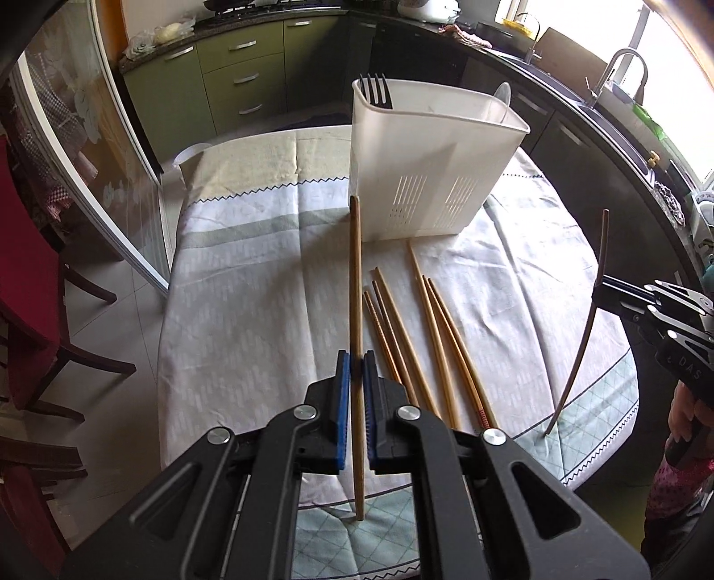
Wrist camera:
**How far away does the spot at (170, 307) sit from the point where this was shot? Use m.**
0.239 m

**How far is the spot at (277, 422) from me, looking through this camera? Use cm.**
7.4 cm

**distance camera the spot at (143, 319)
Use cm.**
92.3 cm

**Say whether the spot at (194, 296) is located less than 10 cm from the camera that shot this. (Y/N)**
N

